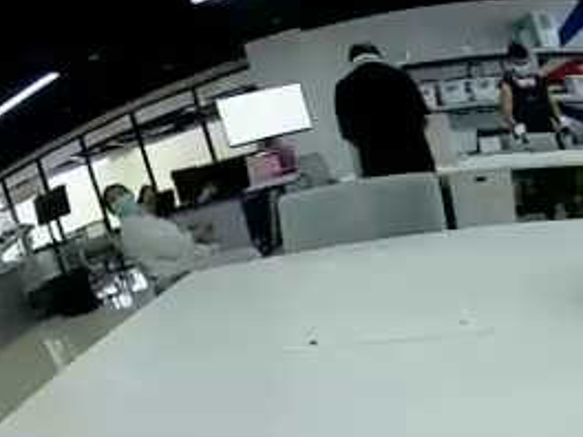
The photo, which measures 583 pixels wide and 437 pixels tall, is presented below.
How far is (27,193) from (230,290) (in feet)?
17.978

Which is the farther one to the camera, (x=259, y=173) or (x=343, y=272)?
(x=259, y=173)

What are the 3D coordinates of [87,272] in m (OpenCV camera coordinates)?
(-2.101, 0.486, 4.466)

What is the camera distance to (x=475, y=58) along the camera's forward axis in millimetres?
4552

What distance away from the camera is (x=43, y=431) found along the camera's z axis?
533 millimetres

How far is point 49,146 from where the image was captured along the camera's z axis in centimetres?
539.1

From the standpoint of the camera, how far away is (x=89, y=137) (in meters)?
5.468

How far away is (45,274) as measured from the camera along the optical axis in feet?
15.672

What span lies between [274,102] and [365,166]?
95.1cm

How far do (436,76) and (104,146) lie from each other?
155.34 inches

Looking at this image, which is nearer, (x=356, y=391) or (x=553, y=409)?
(x=553, y=409)

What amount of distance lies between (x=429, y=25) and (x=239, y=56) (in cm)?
213.7

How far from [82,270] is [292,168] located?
255.6 cm

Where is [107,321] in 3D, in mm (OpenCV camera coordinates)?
(-1586, 839, 3703)

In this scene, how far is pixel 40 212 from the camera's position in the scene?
4.530 metres

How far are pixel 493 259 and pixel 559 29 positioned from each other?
15.332 feet

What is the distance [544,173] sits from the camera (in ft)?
10.305

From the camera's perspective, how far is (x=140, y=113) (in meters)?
5.451

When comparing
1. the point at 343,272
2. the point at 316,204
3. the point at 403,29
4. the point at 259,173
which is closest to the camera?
the point at 343,272

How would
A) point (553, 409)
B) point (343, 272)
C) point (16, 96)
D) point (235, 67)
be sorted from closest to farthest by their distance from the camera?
point (553, 409), point (343, 272), point (16, 96), point (235, 67)

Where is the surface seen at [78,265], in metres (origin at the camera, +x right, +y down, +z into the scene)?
(-2.299, 0.429, 4.668)

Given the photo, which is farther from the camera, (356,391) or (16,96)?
(16,96)

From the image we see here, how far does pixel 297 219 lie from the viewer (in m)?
1.268
